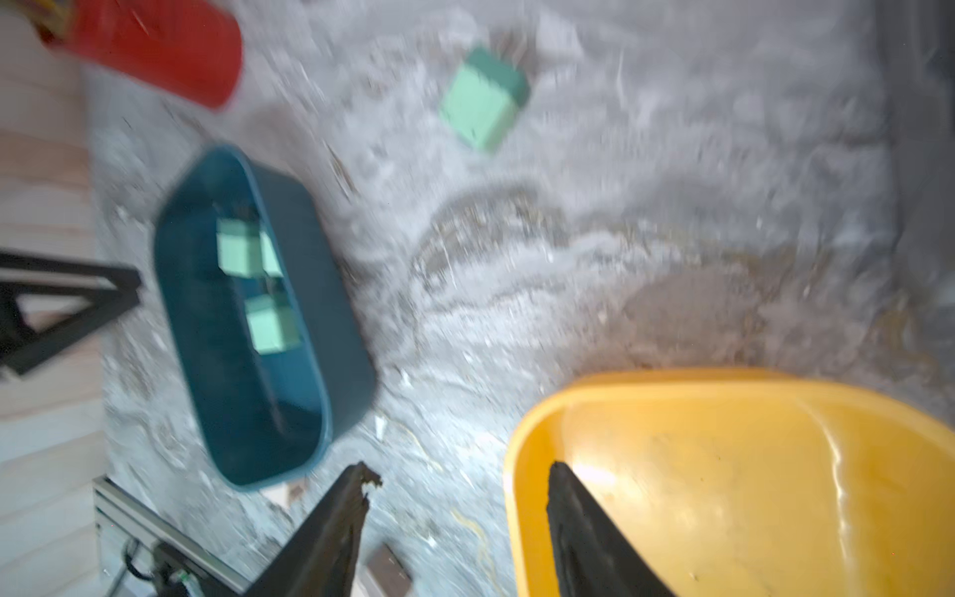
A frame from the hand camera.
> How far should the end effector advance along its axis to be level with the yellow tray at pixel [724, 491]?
59 mm
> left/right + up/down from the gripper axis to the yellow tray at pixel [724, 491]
144 mm right / 85 mm down
